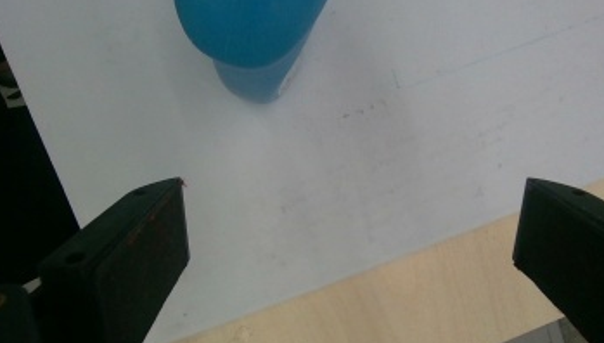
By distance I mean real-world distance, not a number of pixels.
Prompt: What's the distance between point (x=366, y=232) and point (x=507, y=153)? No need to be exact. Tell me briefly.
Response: 13 cm

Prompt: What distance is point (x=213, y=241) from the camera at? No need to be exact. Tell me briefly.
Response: Somewhere near 28 cm.

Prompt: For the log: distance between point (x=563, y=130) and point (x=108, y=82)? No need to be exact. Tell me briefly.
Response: Best guess: 35 cm.

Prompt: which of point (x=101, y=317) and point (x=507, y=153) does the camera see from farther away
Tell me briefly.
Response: Point (x=507, y=153) is the farther one.

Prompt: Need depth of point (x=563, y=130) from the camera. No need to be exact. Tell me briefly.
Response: I'd estimate 29 cm.

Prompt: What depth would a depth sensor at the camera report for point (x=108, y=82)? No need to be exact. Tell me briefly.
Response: Approximately 26 cm.

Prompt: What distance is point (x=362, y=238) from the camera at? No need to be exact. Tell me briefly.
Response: Maybe 29 cm.

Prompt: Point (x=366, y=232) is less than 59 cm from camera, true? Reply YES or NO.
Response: YES.

